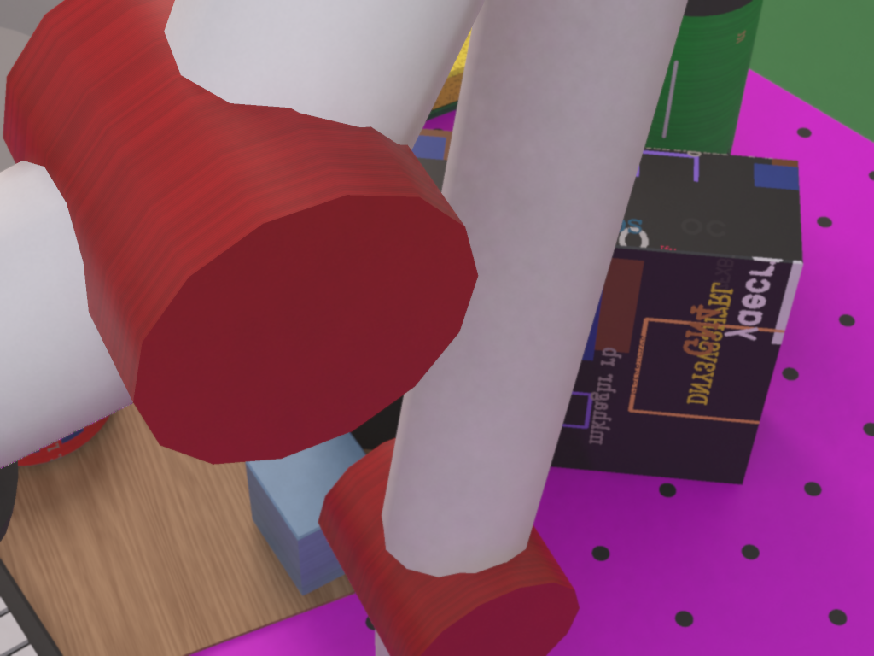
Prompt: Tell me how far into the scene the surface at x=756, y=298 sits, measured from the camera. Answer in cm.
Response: 69.4

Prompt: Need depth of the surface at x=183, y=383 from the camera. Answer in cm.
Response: 26.9

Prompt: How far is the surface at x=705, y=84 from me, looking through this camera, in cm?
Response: 81.9

